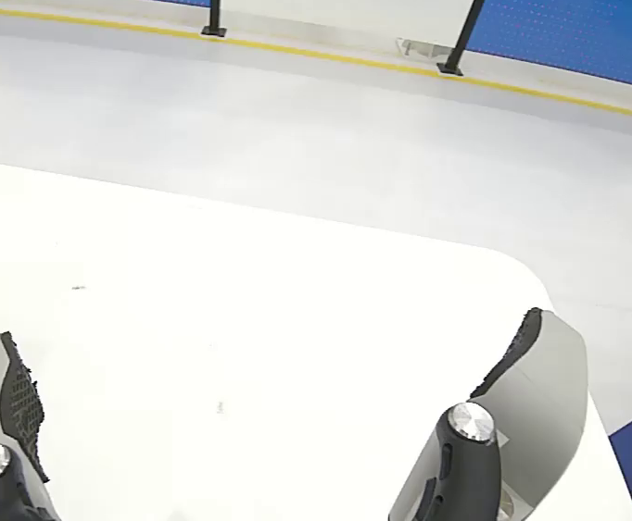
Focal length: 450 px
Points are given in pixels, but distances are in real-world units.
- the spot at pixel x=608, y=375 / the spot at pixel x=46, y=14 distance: 10.4 feet
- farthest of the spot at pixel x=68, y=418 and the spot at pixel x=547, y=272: the spot at pixel x=547, y=272
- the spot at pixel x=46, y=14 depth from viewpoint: 8.1 feet
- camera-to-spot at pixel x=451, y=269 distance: 1.5 feet
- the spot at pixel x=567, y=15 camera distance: 8.6 feet
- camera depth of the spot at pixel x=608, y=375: 4.3 feet
